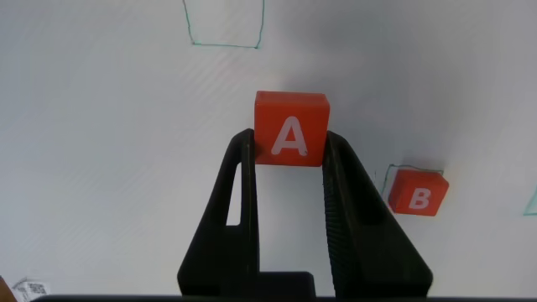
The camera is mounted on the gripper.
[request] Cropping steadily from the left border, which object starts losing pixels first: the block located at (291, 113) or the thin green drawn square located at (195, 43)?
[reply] the thin green drawn square
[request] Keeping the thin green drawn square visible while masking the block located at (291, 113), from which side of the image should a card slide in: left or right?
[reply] right
